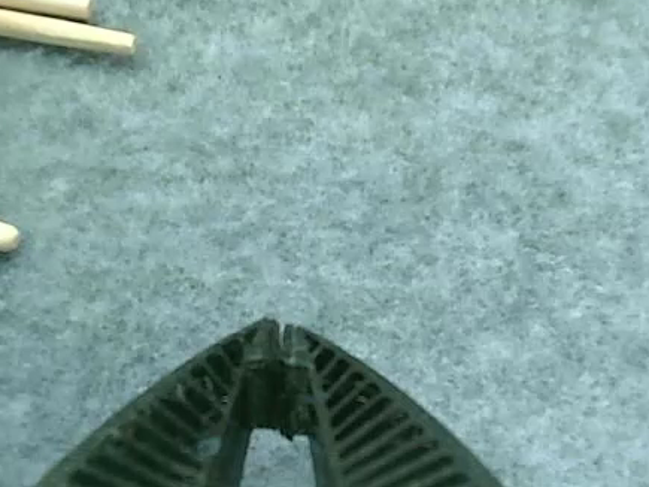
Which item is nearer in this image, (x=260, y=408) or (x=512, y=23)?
(x=260, y=408)

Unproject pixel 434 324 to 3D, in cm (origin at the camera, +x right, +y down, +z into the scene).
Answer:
(2.4, 1.7, 14.4)

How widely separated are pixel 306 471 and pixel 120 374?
42 mm

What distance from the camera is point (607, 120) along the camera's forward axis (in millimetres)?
154

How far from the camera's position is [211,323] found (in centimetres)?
14.1

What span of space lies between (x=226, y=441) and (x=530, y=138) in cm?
9.7

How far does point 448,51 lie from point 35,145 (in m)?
0.094

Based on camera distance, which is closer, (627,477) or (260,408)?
(260,408)

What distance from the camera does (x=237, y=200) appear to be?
145 mm

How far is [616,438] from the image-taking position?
0.142 meters

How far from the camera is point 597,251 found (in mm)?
149

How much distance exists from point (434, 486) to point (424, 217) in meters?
0.070

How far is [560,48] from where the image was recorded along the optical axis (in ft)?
0.511

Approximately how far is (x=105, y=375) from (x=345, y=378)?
5.6 centimetres

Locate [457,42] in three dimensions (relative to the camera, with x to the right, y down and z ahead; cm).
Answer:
(3.1, -4.7, 15.5)

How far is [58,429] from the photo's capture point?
135 mm

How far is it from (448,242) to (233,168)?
50 mm

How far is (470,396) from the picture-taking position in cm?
14.2

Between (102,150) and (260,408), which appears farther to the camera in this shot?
(102,150)

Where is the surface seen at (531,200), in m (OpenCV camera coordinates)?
(0.046, -0.009, 0.149)

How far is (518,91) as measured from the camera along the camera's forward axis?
0.503ft
